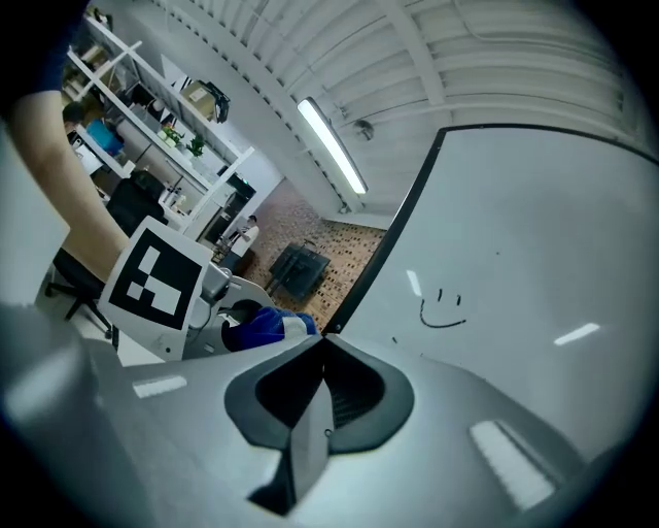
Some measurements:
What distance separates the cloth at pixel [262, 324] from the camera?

0.17 metres.

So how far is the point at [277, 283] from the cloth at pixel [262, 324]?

2.50 metres.

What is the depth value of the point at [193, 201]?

2.27 metres.

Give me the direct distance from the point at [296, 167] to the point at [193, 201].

1.99 metres.

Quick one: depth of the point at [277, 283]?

2.54 metres.

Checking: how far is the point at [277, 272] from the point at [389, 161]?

2.37 metres.

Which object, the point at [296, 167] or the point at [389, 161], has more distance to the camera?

The point at [296, 167].

